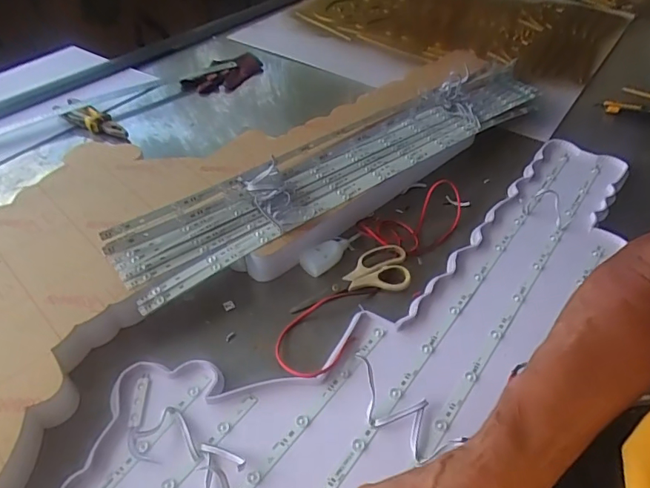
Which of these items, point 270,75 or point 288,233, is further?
point 270,75

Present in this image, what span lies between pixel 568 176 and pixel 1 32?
5.348 ft

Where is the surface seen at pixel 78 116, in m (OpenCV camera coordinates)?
(-0.514, -0.266, 1.002)

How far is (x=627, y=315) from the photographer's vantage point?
34.7 cm

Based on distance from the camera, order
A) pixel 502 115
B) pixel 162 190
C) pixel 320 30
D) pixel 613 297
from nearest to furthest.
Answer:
pixel 613 297
pixel 162 190
pixel 502 115
pixel 320 30

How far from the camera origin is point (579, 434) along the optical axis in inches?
12.18

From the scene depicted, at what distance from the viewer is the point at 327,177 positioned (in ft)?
2.62

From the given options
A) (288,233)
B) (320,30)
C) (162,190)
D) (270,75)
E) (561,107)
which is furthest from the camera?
(320,30)

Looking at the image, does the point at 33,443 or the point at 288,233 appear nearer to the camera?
the point at 33,443

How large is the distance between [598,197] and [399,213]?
36.0 cm

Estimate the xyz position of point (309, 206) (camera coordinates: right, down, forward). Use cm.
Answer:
(-2.4, -5.8, 74.7)

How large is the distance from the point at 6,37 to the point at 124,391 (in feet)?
4.69

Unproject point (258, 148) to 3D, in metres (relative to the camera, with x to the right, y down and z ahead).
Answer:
(-0.121, -0.172, 0.871)

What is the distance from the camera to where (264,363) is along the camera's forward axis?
2.000 feet

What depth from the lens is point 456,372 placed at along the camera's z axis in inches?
23.44

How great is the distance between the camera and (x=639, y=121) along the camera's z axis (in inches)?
42.23

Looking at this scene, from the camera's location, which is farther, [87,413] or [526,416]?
[87,413]

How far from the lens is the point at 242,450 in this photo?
1.706 feet

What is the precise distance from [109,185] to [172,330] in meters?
0.29

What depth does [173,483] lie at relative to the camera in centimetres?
49.4

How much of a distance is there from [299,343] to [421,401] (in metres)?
0.17

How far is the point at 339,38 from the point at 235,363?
1121 mm

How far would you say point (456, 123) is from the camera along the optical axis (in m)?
0.94
